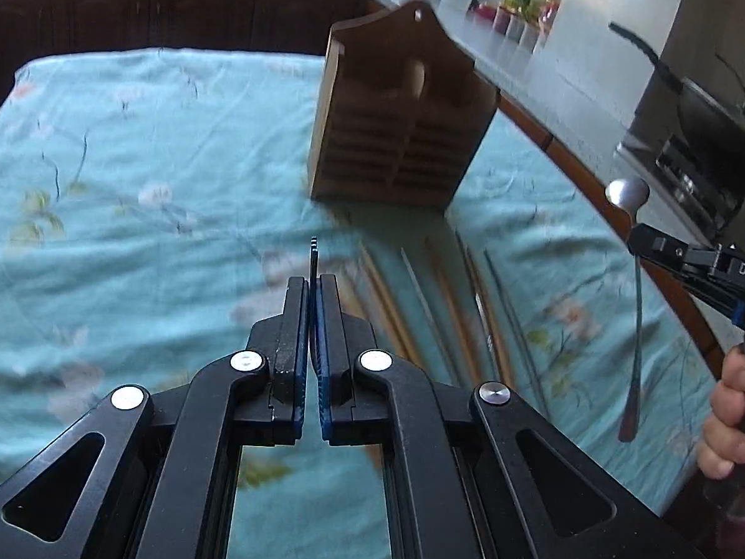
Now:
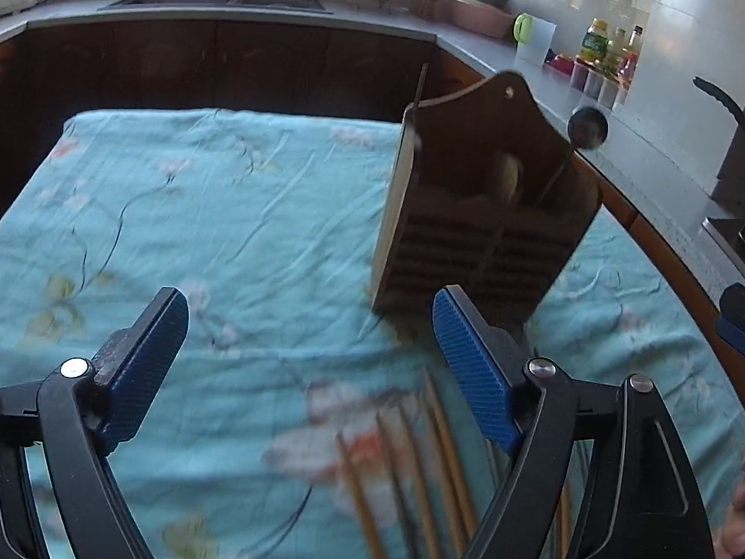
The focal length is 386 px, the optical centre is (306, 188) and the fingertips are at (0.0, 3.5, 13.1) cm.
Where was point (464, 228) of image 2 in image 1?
[383, 118]
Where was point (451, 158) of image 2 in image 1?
[369, 64]
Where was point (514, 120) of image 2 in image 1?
[422, 37]
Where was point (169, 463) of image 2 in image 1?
[153, 330]
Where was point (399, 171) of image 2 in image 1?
[327, 75]
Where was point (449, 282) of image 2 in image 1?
[374, 168]
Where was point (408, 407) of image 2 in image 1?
[350, 271]
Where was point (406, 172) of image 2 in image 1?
[332, 73]
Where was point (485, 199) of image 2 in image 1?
[399, 93]
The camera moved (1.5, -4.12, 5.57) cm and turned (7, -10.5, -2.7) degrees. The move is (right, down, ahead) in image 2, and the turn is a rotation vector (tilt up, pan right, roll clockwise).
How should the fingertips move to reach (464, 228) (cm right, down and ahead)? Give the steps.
Match in image 1: (383, 118)
Lens distortion: too large to triangulate
Estimated depth ≈ 23.1 cm
Right of the camera ≈ 10.0 cm
Down from the camera ≈ 2.5 cm
Offset = (right, down, depth) − fingertips = (10.0, 2.5, 23.1) − (0.0, 3.5, 13.1) = (10.0, -1.0, 10.0) cm
If I closed now, would that point be between the fingertips? no
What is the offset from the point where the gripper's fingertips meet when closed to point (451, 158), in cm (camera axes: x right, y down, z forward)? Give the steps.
Match in image 1: (369, 64)
Lens distortion: too large to triangulate
Estimated depth ≈ 25.2 cm
Right of the camera ≈ 9.9 cm
Down from the camera ≈ -2.1 cm
Offset = (right, down, depth) − fingertips = (9.9, -2.1, 25.2) − (0.0, 3.5, 13.1) = (9.9, -5.6, 12.1) cm
If I closed now, would that point be between the fingertips? no
